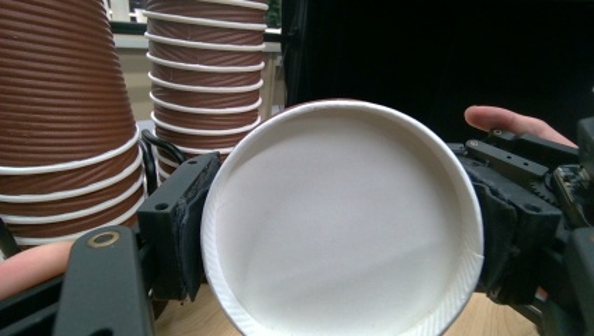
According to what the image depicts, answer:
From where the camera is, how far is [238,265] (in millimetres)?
84

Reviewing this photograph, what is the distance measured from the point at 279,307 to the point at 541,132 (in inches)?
8.67

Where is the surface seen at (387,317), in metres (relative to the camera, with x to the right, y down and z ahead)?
(0.025, 0.041, 0.082)

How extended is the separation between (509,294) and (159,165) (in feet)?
0.794

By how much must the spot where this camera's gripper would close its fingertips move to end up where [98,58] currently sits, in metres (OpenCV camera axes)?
(-0.114, -0.060, 0.047)

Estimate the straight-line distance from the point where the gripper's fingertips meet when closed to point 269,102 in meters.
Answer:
1.996

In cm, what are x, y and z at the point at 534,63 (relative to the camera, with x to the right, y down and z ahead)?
(75.5, -33.2, 95.9)

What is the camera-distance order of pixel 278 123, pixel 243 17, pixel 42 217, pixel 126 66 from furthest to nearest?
1. pixel 126 66
2. pixel 243 17
3. pixel 42 217
4. pixel 278 123

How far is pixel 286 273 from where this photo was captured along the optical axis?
85 millimetres

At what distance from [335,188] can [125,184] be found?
0.508ft

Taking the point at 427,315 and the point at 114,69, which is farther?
the point at 114,69

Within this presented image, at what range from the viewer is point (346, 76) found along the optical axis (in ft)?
4.743

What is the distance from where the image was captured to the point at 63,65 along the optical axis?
144 millimetres

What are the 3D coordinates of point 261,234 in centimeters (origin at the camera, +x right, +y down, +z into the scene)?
(-1.0, 1.9, 8.5)

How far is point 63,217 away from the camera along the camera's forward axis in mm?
163

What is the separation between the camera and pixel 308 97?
1617 millimetres

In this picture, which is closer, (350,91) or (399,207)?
(399,207)

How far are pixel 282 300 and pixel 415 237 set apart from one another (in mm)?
41

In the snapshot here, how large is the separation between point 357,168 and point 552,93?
1187 mm

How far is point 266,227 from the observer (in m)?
0.085

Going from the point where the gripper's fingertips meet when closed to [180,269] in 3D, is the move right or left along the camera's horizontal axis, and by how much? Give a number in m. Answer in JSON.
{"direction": "left", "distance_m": 0.039}

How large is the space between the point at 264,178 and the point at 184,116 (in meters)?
0.157

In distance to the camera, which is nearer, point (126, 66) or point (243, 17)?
point (243, 17)

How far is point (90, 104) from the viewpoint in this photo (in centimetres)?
15.6

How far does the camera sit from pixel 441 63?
114.7cm

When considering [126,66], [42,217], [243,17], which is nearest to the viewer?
[42,217]

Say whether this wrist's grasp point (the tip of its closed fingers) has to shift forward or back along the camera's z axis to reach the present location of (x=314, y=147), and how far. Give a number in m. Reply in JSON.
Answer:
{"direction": "back", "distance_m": 0.028}
